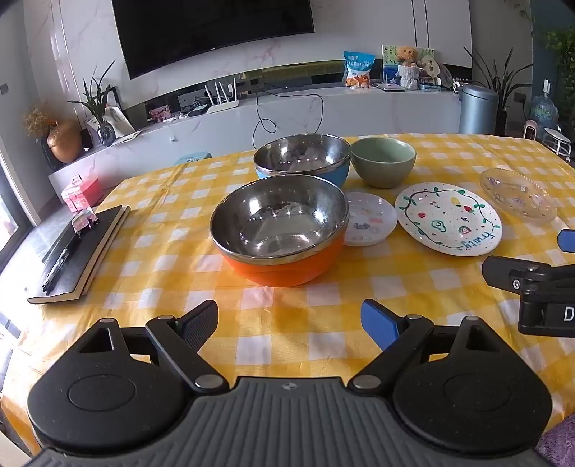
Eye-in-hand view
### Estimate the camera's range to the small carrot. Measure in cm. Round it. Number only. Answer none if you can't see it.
none

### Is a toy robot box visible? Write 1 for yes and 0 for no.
0

